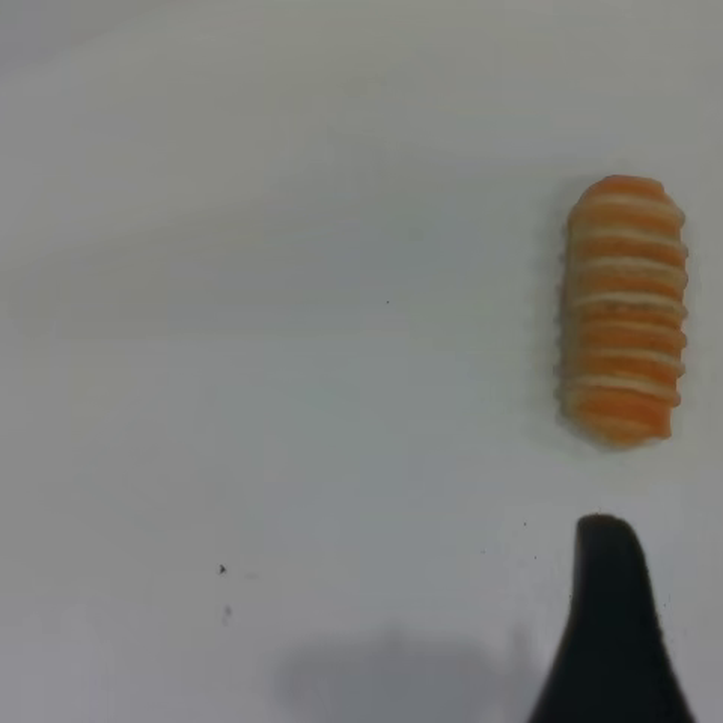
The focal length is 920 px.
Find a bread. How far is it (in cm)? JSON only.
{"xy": [624, 308], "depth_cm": 46.7}
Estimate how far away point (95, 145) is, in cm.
53.0
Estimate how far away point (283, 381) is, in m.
0.492
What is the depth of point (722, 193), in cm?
53.2
